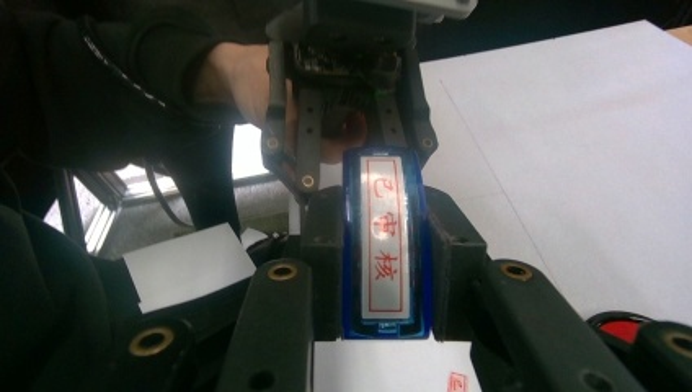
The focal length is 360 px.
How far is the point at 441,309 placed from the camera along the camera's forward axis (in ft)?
0.260

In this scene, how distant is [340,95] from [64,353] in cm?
27.8

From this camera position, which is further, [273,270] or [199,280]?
[199,280]

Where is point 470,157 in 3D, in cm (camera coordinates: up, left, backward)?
(3.8, -12.7, -35.8)

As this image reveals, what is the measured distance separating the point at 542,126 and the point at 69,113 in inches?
17.23

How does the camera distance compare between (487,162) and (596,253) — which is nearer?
(596,253)

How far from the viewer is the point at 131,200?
141.4cm

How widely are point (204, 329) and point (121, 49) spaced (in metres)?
0.277

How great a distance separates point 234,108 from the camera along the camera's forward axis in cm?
26.6

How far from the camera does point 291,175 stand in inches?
6.11

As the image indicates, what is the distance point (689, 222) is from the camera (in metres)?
0.277

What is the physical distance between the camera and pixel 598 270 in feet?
0.861

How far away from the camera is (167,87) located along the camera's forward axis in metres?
0.260

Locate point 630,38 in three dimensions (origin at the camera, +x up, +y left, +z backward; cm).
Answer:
(20.1, -36.6, -45.2)

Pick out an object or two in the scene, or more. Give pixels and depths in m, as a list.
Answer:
- white paper sheet [392,368]: 0.238 m

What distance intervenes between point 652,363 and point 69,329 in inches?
13.53

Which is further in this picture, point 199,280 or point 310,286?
point 199,280

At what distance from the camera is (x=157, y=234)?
50.38 inches
